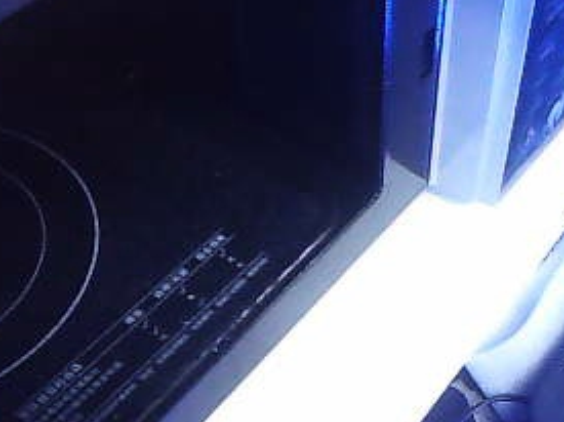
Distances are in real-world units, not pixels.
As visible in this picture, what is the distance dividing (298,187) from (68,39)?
0.500 feet

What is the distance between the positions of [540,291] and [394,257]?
25.5 cm

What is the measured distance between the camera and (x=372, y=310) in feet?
1.513

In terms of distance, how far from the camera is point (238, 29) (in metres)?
0.442

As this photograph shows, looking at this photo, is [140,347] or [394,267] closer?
[140,347]

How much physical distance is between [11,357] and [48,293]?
0.032 m

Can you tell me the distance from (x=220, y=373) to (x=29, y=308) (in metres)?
0.080

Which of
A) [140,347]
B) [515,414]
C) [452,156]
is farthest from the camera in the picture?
[515,414]

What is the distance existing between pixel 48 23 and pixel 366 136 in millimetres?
187

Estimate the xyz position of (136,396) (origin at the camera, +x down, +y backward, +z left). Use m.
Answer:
(0.071, -0.369, 0.055)

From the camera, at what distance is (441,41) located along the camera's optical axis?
0.400m

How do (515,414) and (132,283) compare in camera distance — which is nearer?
(132,283)

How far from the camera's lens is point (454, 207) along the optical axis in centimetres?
49.2

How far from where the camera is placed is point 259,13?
423 mm

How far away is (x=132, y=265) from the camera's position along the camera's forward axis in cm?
41.1

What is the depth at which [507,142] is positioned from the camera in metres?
0.432

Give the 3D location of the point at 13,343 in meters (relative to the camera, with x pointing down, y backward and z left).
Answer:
(0.052, -0.386, 0.103)

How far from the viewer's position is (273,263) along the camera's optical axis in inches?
16.15

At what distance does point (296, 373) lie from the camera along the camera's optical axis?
1.447ft

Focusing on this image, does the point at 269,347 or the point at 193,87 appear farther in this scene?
the point at 193,87

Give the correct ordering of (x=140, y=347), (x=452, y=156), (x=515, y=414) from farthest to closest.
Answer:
(x=515, y=414) > (x=452, y=156) > (x=140, y=347)

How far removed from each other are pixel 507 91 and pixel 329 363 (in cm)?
15.3

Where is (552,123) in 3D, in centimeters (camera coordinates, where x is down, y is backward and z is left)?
(-4.6, -47.2, -13.9)
